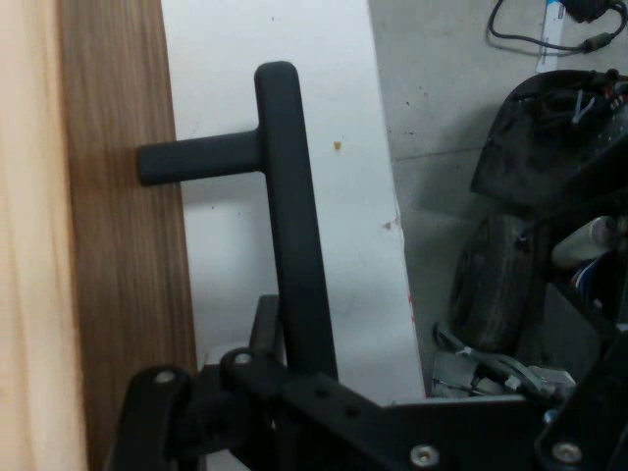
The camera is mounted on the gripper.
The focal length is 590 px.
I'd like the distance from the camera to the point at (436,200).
103.0 centimeters
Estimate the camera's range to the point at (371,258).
24.1 centimeters
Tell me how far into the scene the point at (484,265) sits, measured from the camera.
93.6 centimeters
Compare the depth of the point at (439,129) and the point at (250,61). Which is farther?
the point at (439,129)
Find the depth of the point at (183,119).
25.6 centimeters
